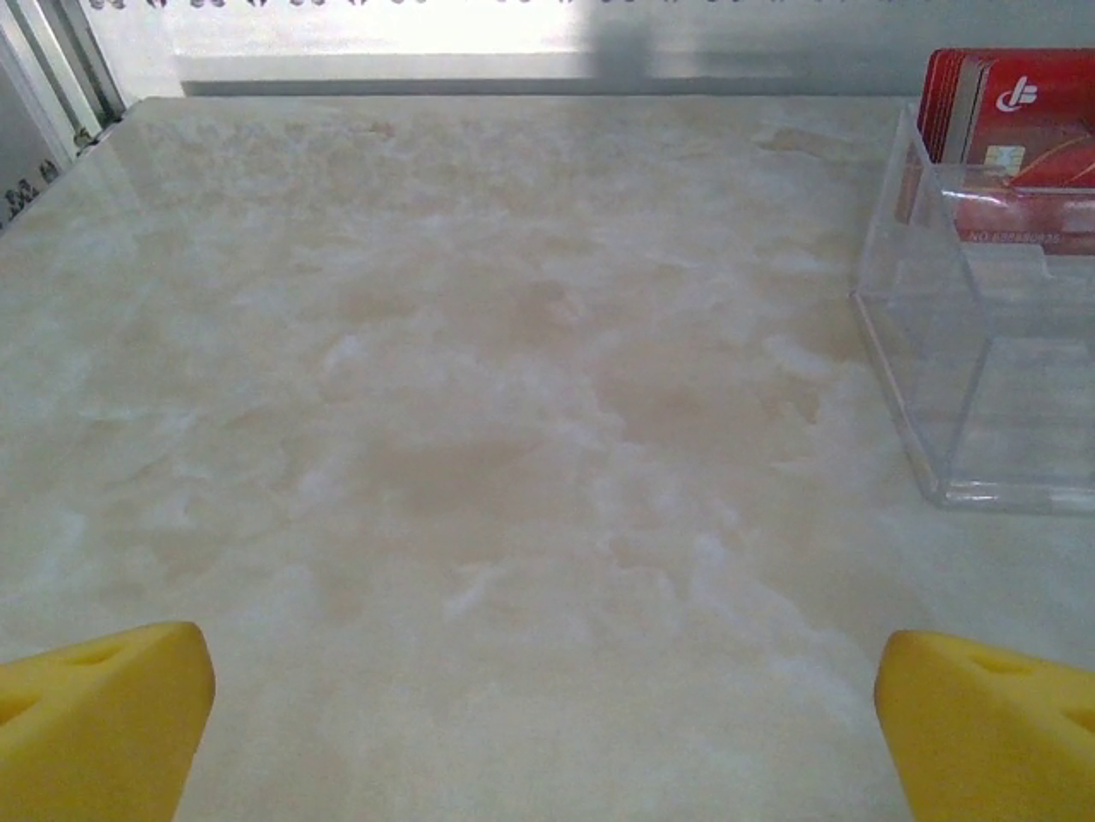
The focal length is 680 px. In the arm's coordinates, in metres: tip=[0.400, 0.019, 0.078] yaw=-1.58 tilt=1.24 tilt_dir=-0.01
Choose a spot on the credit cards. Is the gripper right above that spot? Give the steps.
Credit cards: pixel (1015, 119)
Where the gripper would land: (538, 801)
Gap right in the image ~ 0.140 m
Gap up in the image ~ 0.160 m
Image right, in the arm's axes = (cos(yaw), sin(yaw)) = (cos(-1.58), sin(-1.58)) = (-0.009, -1.000)
Image up, in the arm's axes = (-sin(yaw), cos(yaw)) = (1.000, -0.009)
Move = gap right * image right + gap up * image up = 0.140 * (-0.009, -1.000) + 0.160 * (1.000, -0.009) = (0.159, -0.141) m
Target = tip + move = (0.400, 0.019) + (0.159, -0.141) = (0.559, -0.122) m
Distance to move = sqrt(0.159**2 + (-0.141)**2) = 0.213 m
Lined up (within 0.02 m)? 0.213 >= 0.02, so no
